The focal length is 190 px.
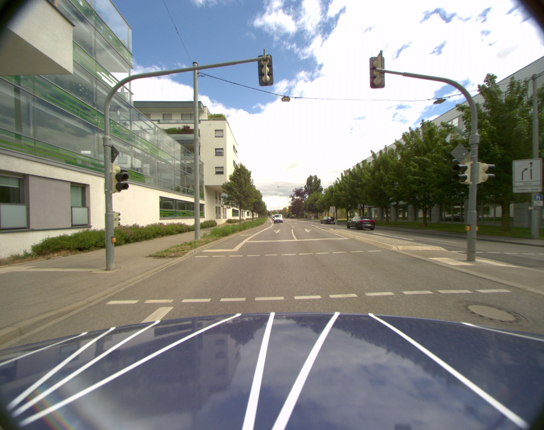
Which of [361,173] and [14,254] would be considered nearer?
[14,254]

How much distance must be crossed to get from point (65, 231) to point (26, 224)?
145 cm

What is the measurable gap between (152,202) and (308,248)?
13.9 metres

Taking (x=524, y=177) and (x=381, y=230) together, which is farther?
(x=381, y=230)

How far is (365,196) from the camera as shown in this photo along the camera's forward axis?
106ft

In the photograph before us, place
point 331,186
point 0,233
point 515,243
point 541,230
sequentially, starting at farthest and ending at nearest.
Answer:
point 331,186, point 541,230, point 515,243, point 0,233

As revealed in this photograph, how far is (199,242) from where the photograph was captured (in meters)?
11.5

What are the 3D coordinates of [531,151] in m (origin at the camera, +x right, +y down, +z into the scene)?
(17.20, -4.38, 12.74)

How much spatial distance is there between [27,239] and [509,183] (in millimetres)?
27165

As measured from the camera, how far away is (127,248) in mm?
10617

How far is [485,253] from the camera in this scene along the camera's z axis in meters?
7.88

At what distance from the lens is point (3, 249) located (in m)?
7.09

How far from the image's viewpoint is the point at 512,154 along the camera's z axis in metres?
12.9

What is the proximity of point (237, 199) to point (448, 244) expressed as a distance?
707 inches

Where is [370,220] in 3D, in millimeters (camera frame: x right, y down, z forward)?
(9496, 353, 18676)

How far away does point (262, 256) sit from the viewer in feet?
26.3

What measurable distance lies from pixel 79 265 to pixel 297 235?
12.3 metres

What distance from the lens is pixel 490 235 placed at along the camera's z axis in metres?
14.1

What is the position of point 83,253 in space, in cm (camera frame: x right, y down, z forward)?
(-855, 164, 862)

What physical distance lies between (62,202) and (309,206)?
219 feet

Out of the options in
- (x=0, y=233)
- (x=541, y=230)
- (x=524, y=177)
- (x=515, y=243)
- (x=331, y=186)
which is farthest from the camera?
(x=331, y=186)

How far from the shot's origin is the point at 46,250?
7607 mm
